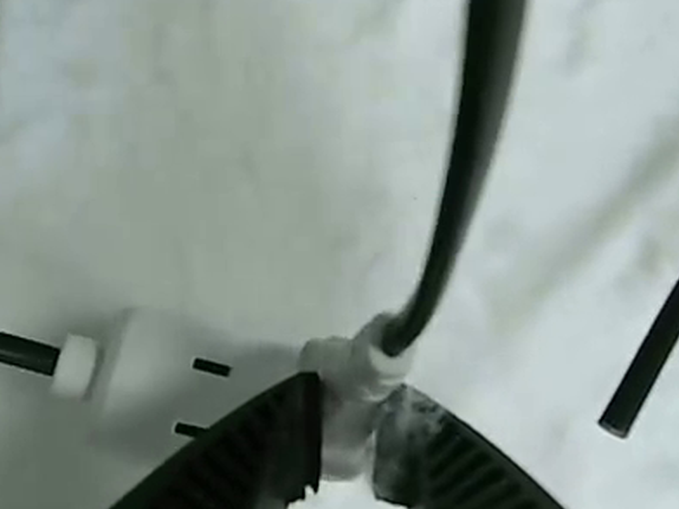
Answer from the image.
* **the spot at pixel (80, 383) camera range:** 16 cm
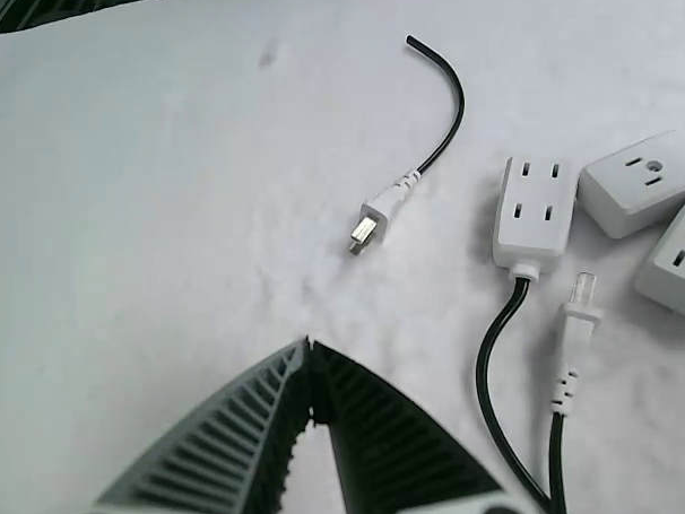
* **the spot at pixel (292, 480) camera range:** 18 cm
